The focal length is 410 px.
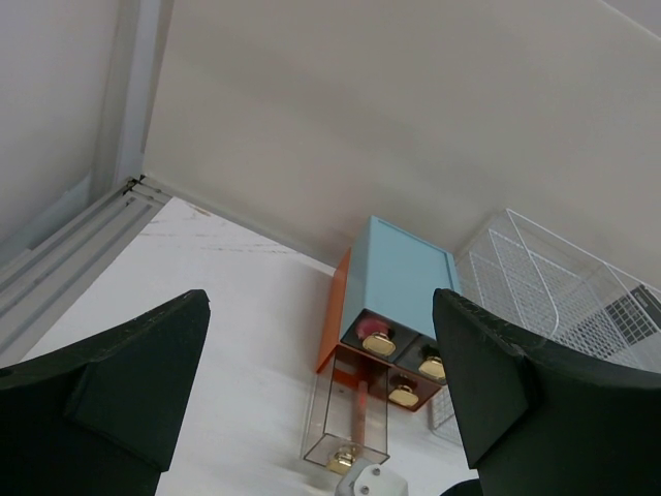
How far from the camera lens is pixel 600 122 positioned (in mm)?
600

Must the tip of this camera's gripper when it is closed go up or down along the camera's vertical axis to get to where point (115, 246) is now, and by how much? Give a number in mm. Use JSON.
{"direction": "up", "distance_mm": 27}

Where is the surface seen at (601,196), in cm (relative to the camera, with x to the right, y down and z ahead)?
(44.6, -9.5, 66.5)

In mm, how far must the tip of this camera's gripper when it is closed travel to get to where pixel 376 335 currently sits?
361

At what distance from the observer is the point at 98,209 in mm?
640

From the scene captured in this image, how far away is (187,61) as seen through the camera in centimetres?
62.3

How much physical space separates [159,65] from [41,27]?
0.627 feet

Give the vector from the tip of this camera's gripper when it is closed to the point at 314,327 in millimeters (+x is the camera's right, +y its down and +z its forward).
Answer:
(-24, 98, 483)

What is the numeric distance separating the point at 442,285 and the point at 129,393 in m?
0.555

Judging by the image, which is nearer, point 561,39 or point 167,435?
point 167,435

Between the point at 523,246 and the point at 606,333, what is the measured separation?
0.694 feet

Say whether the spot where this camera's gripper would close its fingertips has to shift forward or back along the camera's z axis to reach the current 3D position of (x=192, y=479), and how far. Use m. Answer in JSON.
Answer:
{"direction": "forward", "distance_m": 0.250}

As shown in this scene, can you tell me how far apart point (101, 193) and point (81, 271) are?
1.035 ft

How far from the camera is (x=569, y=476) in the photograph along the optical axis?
67 millimetres

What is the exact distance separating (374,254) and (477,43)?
1.079 feet

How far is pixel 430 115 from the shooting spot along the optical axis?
0.625 metres

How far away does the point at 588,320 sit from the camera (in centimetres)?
74.0

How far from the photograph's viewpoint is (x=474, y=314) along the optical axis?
0.111 metres

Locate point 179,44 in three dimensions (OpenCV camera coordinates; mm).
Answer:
(-236, -318, 611)

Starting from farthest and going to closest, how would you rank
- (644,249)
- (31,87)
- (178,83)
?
(644,249), (178,83), (31,87)

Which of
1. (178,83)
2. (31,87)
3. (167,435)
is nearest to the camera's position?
(167,435)

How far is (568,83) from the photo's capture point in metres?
0.575

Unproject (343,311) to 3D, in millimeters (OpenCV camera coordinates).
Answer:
(14, 80, 563)

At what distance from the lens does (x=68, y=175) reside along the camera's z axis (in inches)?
26.65

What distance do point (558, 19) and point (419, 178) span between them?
28.4cm

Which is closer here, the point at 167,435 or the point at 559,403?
the point at 559,403

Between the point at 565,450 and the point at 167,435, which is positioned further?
the point at 167,435
